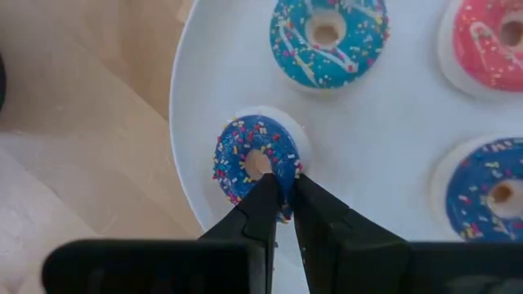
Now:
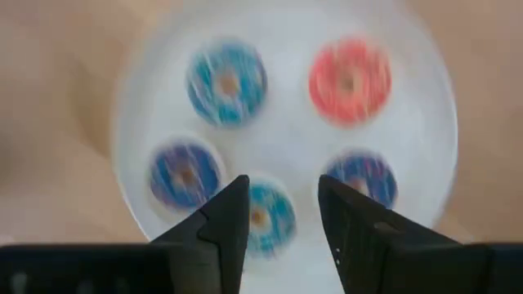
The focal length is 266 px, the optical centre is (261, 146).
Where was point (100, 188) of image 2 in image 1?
[149, 153]
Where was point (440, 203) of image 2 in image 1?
out of view
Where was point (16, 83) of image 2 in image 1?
[77, 22]
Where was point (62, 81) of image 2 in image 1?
[124, 22]
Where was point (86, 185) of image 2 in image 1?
[135, 148]
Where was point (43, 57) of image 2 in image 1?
out of view
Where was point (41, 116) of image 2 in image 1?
[97, 62]
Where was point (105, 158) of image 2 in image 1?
[159, 119]
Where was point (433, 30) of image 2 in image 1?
out of view
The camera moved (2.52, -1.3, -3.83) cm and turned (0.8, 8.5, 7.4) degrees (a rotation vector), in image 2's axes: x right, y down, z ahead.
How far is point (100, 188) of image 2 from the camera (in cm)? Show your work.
Match in image 1: (149, 153)
Lens distortion: small
Without the rotation = (149, 153) rotated by (-0.8, -8.5, -7.4) degrees = (101, 176)
Parallax in y = 176 − 188 = -12 px
Pixels from centre = 176 − 146 = 30 px
Depth = (focal length × move down − pixels from centre × move ahead) / parallax = (266 × (-1.3) − 30 × (-3.83)) / (-12) = (-345.8 − (-114.9)) / (-12) = -230.9 / (-12) = 19.2 cm
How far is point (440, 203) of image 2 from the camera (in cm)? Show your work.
Match in image 1: out of view, so can't triangulate
Estimated depth ≈ 14.9 cm
